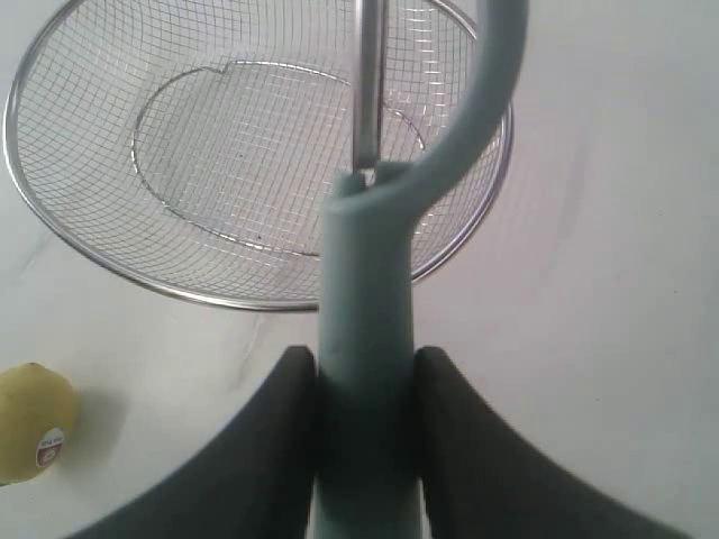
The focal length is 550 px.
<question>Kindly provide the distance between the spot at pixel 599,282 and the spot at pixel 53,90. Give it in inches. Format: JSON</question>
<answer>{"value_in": 14.6}</answer>
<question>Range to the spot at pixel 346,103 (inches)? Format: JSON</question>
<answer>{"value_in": 14.4}</answer>
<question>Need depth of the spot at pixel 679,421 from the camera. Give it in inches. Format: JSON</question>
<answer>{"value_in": 10.8}</answer>
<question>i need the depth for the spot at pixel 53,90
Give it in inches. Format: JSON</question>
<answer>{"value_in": 15.1}</answer>
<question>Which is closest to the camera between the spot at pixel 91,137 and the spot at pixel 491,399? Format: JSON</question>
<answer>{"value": "spot at pixel 491,399"}</answer>
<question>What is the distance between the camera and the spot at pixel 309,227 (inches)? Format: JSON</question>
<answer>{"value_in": 13.6}</answer>
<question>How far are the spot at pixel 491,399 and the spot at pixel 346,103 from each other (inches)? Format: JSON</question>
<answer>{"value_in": 8.0}</answer>
